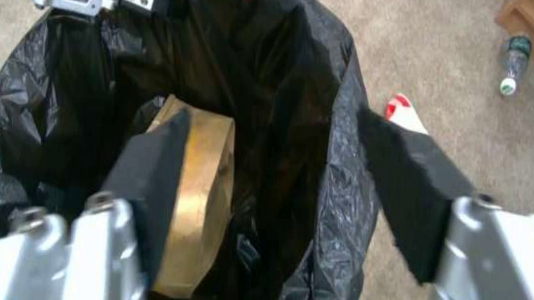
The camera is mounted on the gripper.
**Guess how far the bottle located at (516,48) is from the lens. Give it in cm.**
Roughly 89.2 centimeters.

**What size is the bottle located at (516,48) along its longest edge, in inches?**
Roughly 6.0 inches.

